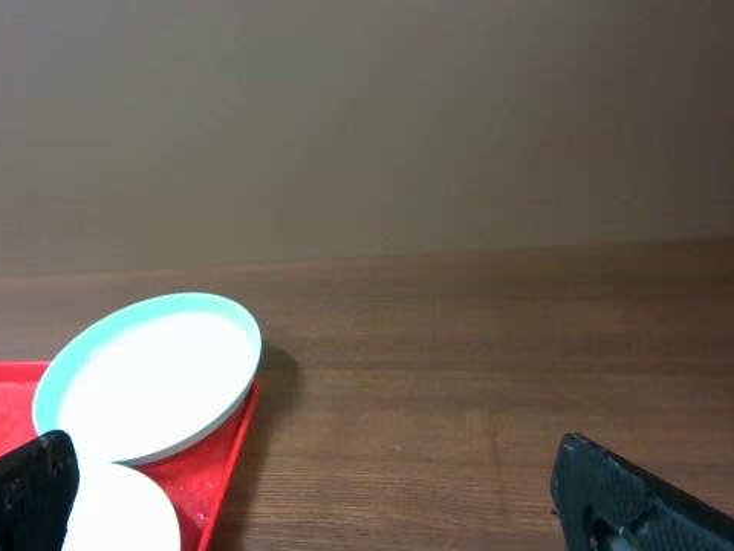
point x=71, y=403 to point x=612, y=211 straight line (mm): 598
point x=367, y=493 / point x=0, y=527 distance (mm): 267
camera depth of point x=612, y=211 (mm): 608
